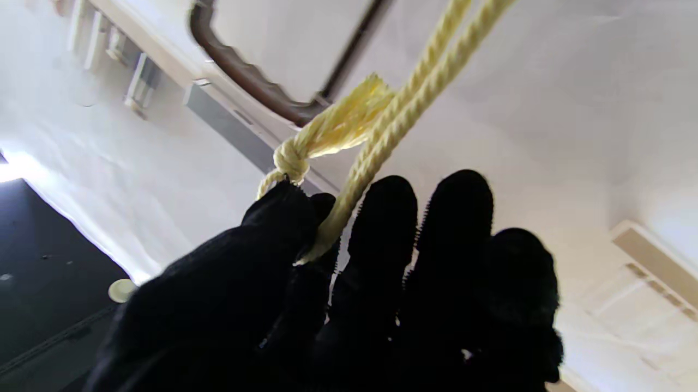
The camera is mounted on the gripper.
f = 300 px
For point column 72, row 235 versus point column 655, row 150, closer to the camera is point column 655, row 150.
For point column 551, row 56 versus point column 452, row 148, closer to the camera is point column 551, row 56.
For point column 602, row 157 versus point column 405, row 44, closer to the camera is point column 602, row 157.
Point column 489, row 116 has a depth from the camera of 307mm.
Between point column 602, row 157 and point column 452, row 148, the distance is 134mm.
